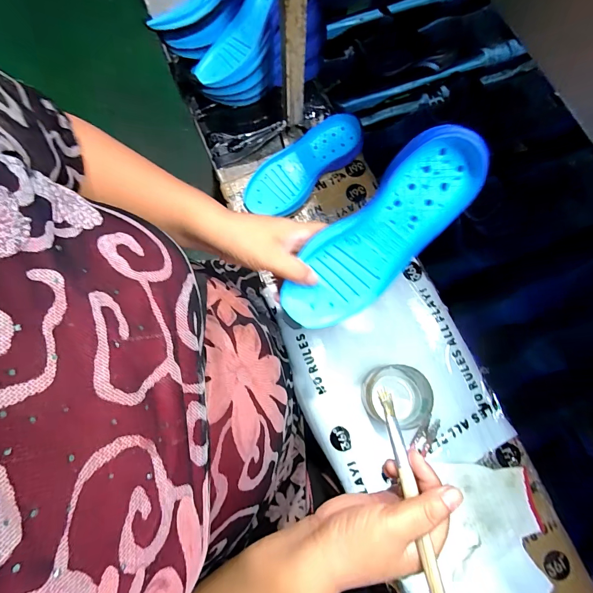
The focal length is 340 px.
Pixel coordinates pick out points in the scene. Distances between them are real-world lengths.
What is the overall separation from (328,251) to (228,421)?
18.8 cm

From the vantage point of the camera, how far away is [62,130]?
30.6cm

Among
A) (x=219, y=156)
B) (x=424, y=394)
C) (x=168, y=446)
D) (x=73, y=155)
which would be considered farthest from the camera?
(x=219, y=156)

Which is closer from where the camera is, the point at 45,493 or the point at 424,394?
the point at 45,493

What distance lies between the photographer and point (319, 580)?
0.248 meters

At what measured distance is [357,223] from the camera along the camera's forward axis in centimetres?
33.1

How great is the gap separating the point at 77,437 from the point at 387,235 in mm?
287

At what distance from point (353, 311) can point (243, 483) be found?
19.7 cm

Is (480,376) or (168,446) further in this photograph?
(480,376)

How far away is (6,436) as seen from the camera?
0.145 meters

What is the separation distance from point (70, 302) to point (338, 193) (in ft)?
1.542

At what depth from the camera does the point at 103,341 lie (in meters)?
0.187

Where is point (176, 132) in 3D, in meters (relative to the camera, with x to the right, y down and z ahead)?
(-0.522, -0.713, 1.470)

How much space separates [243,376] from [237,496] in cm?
11.0

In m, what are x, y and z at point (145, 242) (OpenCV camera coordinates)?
(-0.105, -0.037, 0.234)

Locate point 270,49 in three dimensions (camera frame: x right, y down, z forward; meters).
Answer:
(-0.038, -0.358, 0.490)

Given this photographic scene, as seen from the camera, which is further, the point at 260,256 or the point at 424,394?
the point at 424,394

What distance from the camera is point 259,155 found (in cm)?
58.5

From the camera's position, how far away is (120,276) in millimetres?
211

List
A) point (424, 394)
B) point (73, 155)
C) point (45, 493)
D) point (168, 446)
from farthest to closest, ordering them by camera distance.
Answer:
point (424, 394) > point (73, 155) > point (168, 446) > point (45, 493)

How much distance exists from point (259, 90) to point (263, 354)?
17.67 inches

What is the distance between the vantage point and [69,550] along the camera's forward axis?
0.508 ft

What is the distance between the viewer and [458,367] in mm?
493
